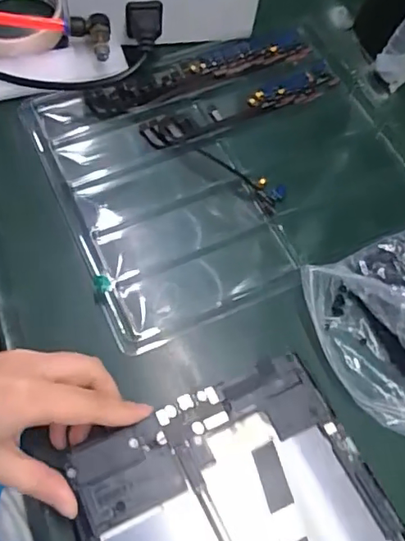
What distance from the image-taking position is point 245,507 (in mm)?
282

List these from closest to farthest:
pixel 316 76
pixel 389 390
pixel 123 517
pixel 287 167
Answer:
pixel 123 517, pixel 389 390, pixel 287 167, pixel 316 76

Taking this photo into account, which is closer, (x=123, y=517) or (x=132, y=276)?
(x=123, y=517)

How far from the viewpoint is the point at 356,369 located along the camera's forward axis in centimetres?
35.1

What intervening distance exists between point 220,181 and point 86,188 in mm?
100

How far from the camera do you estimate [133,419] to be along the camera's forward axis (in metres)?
0.29

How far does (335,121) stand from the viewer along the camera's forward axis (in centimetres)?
43.0

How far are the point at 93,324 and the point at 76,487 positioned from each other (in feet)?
0.37

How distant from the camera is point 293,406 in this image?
0.31 metres

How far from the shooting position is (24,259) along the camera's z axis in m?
0.36

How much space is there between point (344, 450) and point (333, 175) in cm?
20.3

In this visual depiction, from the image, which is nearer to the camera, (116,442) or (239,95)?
(116,442)

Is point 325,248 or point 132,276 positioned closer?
point 132,276

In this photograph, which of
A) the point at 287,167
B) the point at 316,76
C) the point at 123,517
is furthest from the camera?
the point at 316,76

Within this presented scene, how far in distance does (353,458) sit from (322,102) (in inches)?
11.03

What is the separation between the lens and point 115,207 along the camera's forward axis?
15.10 inches

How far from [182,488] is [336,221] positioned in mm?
228

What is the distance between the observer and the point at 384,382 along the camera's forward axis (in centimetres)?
34.6

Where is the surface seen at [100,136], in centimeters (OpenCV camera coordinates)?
(-8.1, -10.5, 40.9)

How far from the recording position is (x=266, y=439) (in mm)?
296

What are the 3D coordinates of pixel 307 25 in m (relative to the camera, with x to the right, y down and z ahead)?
(0.094, -0.222, 0.481)

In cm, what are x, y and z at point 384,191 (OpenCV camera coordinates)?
(13.6, -6.0, 40.7)

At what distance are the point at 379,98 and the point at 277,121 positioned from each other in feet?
0.32
